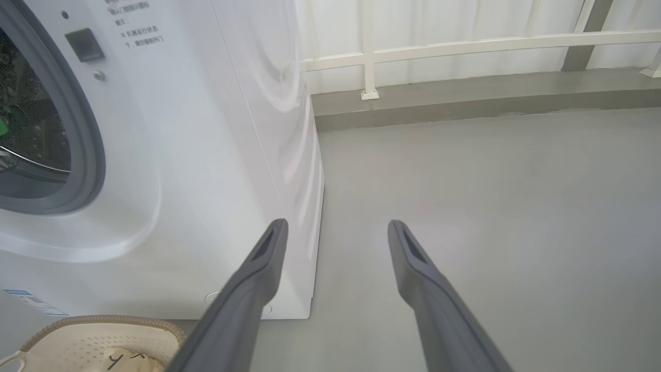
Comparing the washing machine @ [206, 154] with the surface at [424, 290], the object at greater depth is the washing machine @ [206, 154].
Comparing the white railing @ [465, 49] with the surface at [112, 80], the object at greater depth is the white railing @ [465, 49].
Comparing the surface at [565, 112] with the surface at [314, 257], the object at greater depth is the surface at [565, 112].
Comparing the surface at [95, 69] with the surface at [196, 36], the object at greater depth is the surface at [95, 69].
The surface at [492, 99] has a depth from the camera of 0.860 m.
